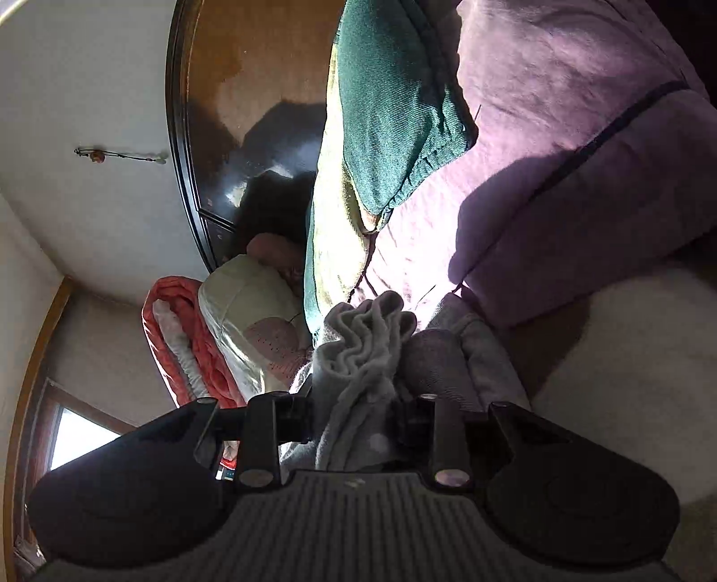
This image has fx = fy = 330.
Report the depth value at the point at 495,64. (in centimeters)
8.5
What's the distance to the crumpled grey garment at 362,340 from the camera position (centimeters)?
12.5
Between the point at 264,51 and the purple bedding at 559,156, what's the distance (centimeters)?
47.8
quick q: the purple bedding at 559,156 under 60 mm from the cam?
No.
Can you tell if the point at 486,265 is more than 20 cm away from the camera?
No.
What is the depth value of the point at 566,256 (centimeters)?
8.5
